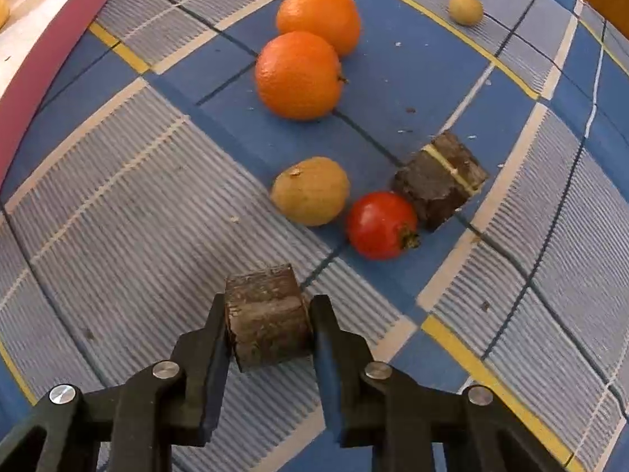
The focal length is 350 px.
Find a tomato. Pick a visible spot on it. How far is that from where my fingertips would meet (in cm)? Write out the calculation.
Where the fingertips would meet: at (274, 307), depth ≈ 12.9 cm
Tomato: at (382, 221), depth ≈ 11.4 cm
Ahead = object depth − fingertip depth = 11.4 − 12.9 = -1.5 cm
Right of the fingertips ≈ 3.7 cm
Down from the fingertips ≈ -3.3 cm
Distance = √(ahead² + right² + down²) = √((-1.5)² + 3.7² + (-3.3)²) = 5.2 cm
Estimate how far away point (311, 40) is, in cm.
12.9
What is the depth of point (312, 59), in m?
0.126
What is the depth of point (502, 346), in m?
0.114
